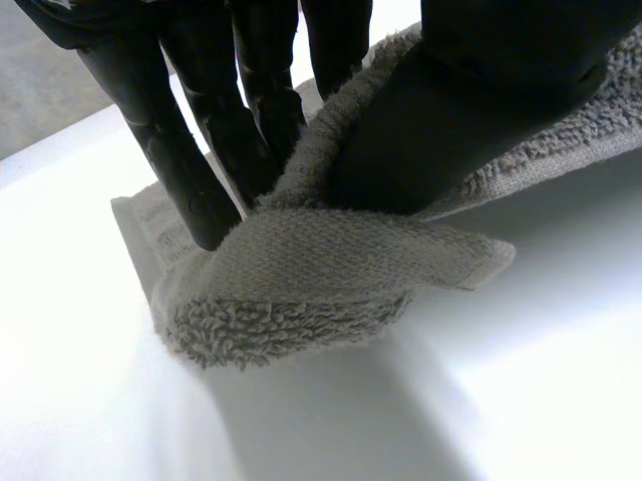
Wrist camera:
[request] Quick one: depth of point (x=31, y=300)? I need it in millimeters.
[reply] 351
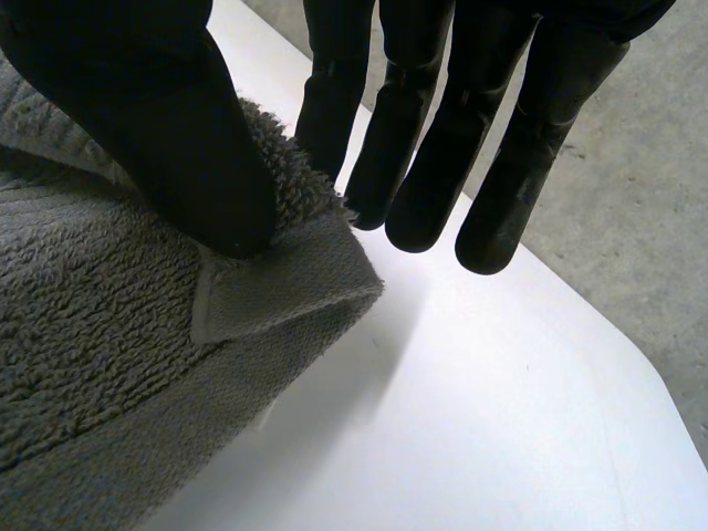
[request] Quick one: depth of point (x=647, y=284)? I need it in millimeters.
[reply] 474
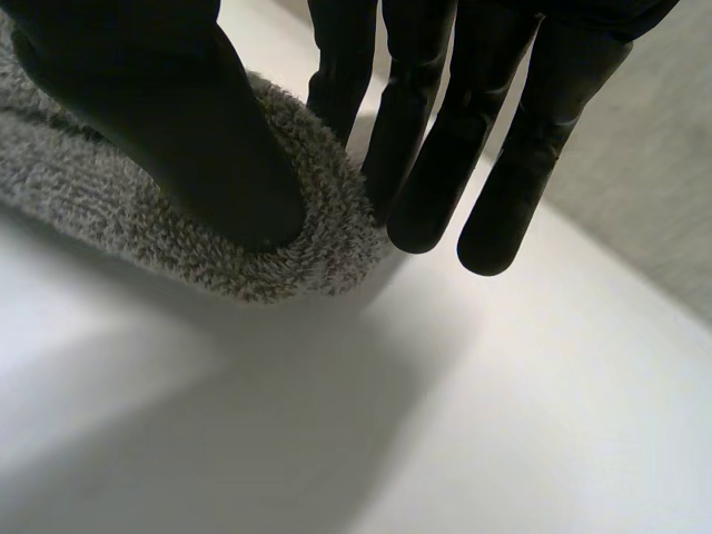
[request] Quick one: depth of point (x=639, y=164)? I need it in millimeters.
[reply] 521
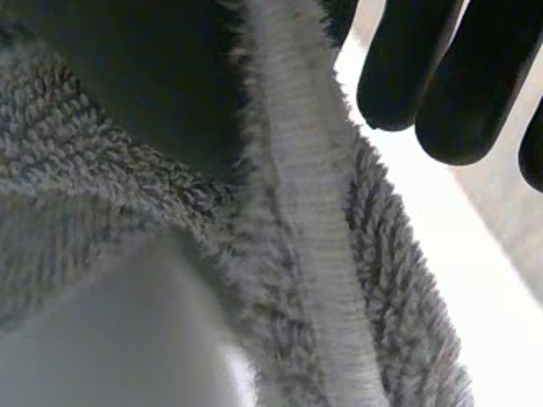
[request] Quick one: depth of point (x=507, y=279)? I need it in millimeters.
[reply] 604
